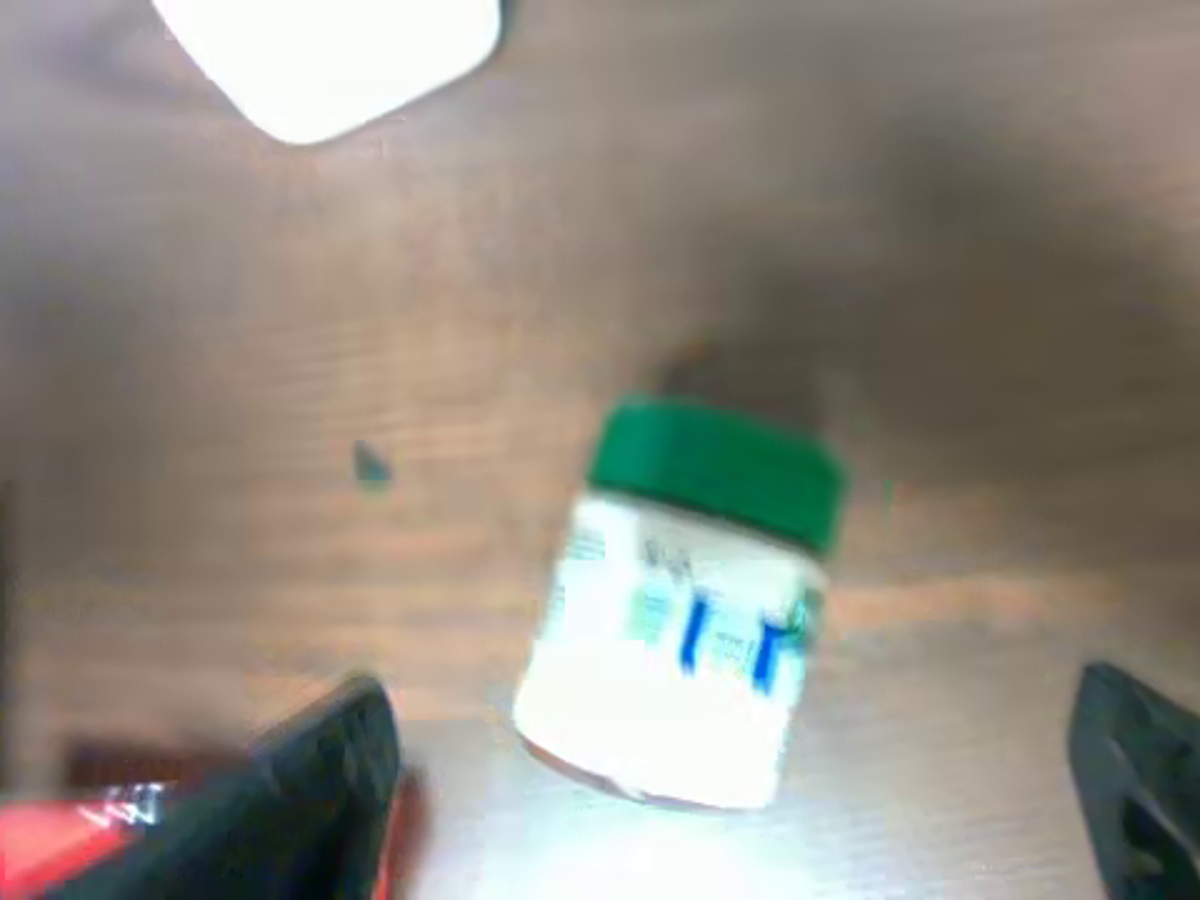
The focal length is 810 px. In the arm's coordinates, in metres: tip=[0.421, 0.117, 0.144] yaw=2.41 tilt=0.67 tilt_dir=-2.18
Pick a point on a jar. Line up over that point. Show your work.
Jar: pixel (661, 686)
Where the gripper would land: (755, 694)
Gap right in the picture ≈ -0.020 m
Gap up in the picture ≈ 0.002 m
Picture right, in the arm's axes = (cos(yaw), sin(yaw)) = (cos(2.41), sin(2.41)) = (-0.744, 0.668)
Picture up, in the arm's axes = (-sin(yaw), cos(yaw)) = (-0.668, -0.744)
Move = gap right * picture right + gap up * picture up = -0.020 * (-0.744, 0.668) + 0.002 * (-0.668, -0.744) = (0.014, -0.015) m
Goal = tip + move = (0.421, 0.117) + (0.014, -0.015) = (0.435, 0.102) m
Length of the move = sqrt(0.014^2 + (-0.015)^2) = 0.021 m
Lined up already (within 0.02 m)? 0.021 >= 0.02, so no
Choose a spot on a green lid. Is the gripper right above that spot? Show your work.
Green lid: pixel (688, 453)
Where the gripper would land: (755, 694)
Gap right in the picture ≈ -0.015 m
Gap up in the picture ≈ 0.054 m
Picture right, in the arm's axes = (cos(yaw), sin(yaw)) = (cos(2.41), sin(2.41)) = (-0.744, 0.668)
Picture up, in the arm's axes = (-sin(yaw), cos(yaw)) = (-0.668, -0.744)
Move = gap right * picture right + gap up * picture up = -0.015 * (-0.744, 0.668) + 0.054 * (-0.668, -0.744) = (-0.025, -0.050) m
Goal = tip + move = (0.421, 0.117) + (-0.025, -0.050) = (0.396, 0.067) m
Length of the move = sqrt((-0.025)^2 + (-0.050)^2) = 0.056 m
Lined up (within 0.02 m)? 0.056 >= 0.02, so no
